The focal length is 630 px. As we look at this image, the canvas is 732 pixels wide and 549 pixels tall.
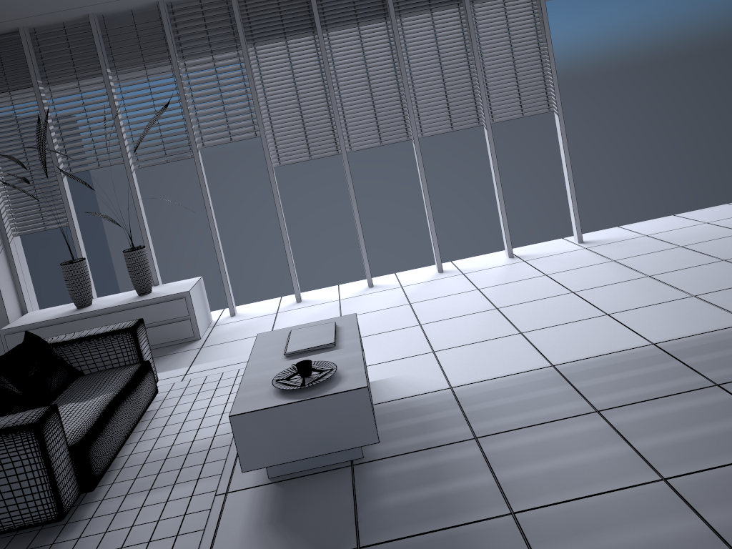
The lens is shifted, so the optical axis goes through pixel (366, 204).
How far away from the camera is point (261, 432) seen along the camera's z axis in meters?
2.89

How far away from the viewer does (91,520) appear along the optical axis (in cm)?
296

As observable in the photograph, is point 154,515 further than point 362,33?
No

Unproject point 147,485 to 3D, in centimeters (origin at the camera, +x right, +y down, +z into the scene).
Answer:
(-110, 142, 318)

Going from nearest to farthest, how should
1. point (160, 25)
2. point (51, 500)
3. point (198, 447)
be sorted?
point (51, 500)
point (198, 447)
point (160, 25)

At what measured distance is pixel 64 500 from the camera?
9.55 feet

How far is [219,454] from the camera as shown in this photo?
335 cm

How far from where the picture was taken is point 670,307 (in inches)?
164

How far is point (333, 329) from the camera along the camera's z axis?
3746 millimetres

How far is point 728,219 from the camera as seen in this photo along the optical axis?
19.9 feet

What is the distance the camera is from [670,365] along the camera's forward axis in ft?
11.0

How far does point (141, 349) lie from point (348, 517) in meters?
2.24

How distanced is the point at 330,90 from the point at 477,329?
274 cm

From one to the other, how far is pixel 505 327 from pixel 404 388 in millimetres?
1033

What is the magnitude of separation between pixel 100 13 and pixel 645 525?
5806 mm

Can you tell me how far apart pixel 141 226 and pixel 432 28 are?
3386 millimetres

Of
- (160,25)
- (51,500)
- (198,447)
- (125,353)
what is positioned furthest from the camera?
(160,25)

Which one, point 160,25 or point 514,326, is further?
point 160,25

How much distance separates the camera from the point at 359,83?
242 inches

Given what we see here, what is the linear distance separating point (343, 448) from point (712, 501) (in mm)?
1502

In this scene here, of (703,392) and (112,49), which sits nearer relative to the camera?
(703,392)

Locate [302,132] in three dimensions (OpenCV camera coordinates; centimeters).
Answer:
(-62, -70, 616)

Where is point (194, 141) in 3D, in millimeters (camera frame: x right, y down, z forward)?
(-1629, -592, 5968)
